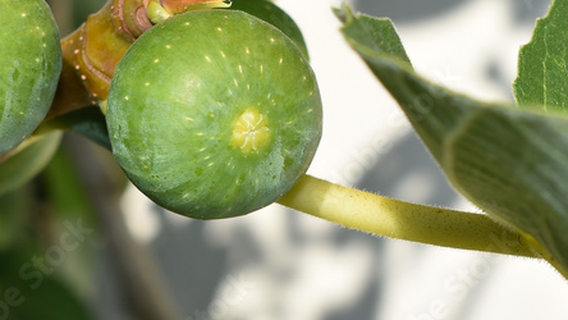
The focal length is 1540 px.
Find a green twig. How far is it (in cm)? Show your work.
Pixel: (407, 219)
Opposite edges: (284, 193), (543, 250)
Apparent size = √((543 − 284)² + (250 − 193)²) = 265 px
Real size ≈ 4.3 cm
Distance from the camera = focal length × real size / apparent size = 1540 × 4.3 / 265 = 25.0 cm
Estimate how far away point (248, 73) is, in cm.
23.8
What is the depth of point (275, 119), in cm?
24.0
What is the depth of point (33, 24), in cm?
25.0
